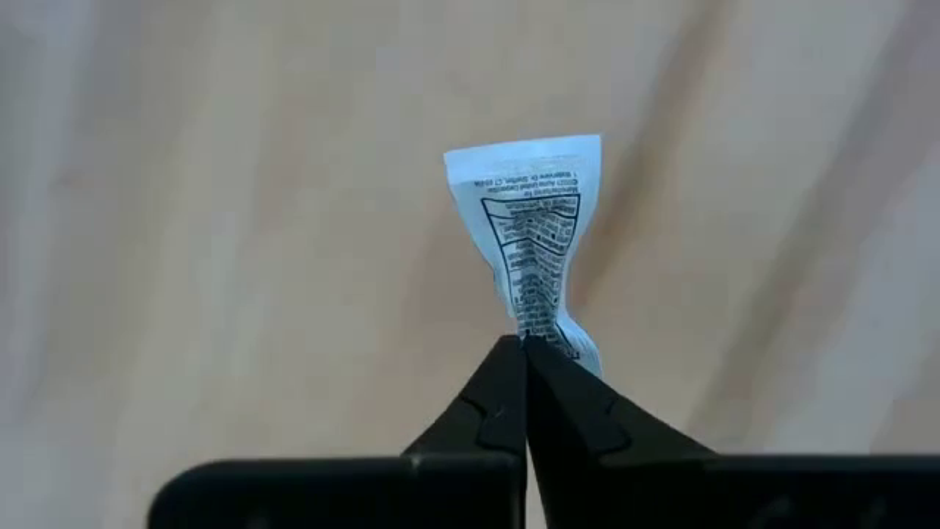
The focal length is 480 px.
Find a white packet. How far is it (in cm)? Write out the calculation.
Pixel: (523, 182)
Endpoints: (522, 142), (524, 334)
Size in the image = sqrt((524 - 522)^2 + (334 - 142)^2) = 192 px
Physical size: about 4.1 cm
Distance from the camera = focal length * physical size / size in the image = 480 * 4.1 / 192 = 10.2 cm
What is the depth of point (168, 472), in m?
0.184
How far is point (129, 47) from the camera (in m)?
0.161
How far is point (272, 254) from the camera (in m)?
0.161
